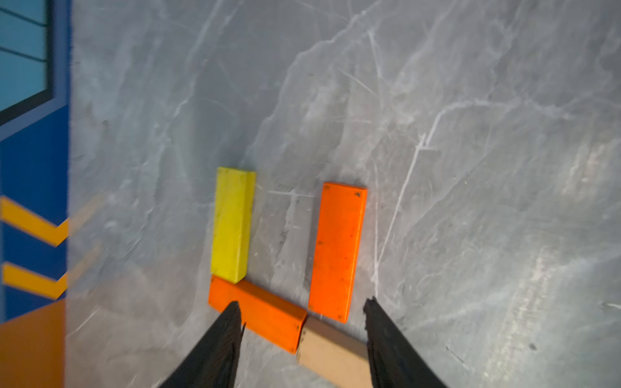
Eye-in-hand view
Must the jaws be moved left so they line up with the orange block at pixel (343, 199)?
Nope
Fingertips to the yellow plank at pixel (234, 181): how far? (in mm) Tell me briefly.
It's 116 millimetres.
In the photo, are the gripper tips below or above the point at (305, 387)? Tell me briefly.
The gripper tips appear above the point at (305, 387) in the photo.
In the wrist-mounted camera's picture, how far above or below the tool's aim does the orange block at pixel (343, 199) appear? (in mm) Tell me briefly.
17 millimetres up in the wrist view.
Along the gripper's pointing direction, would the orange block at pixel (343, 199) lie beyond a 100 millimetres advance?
Nope
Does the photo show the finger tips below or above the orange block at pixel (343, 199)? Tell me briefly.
The finger tips appear below the orange block at pixel (343, 199) in the photo.
